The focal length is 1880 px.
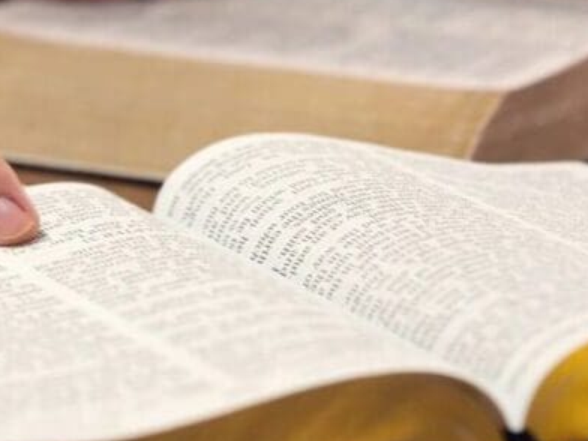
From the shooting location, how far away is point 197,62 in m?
0.91

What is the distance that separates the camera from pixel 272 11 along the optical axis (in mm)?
1038

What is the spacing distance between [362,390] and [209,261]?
0.38 ft

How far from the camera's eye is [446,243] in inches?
25.3

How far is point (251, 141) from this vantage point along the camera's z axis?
0.73 meters

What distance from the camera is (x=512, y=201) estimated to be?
2.35 feet

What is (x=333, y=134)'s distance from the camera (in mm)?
857

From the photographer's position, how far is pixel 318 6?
3.44 feet

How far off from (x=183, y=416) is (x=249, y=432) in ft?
0.07

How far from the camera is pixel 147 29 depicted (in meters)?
0.99

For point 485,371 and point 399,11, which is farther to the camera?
point 399,11

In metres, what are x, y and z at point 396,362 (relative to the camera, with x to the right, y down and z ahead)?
(0.03, 0.04, 0.54)

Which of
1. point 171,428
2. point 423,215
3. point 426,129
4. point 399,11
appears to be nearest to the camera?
point 171,428

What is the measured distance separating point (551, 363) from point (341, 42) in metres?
0.42

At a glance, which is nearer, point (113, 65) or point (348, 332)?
point (348, 332)

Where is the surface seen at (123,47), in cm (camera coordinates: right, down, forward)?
(-9, -9, 94)

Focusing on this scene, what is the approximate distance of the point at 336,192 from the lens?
0.68m

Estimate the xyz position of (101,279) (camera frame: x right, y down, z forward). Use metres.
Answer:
(-0.06, 0.02, 0.61)

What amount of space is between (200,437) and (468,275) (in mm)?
140

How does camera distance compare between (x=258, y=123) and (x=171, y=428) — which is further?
(x=258, y=123)

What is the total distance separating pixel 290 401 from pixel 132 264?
0.12 metres

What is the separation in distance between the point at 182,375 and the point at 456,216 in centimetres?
18

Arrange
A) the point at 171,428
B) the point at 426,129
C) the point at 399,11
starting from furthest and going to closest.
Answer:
the point at 399,11, the point at 426,129, the point at 171,428
